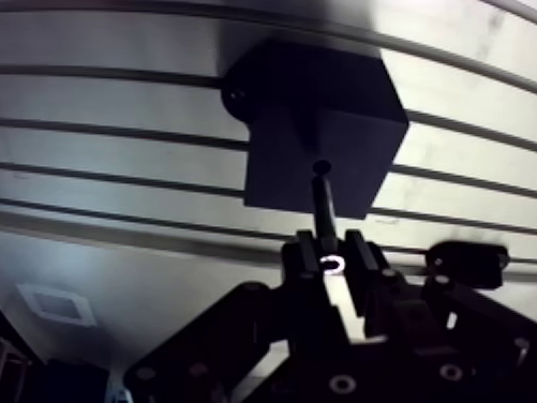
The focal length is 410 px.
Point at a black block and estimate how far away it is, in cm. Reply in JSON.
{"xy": [318, 117], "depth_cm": 19.1}
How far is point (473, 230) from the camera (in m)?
0.359
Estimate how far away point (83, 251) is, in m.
0.379
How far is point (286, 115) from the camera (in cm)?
19.1
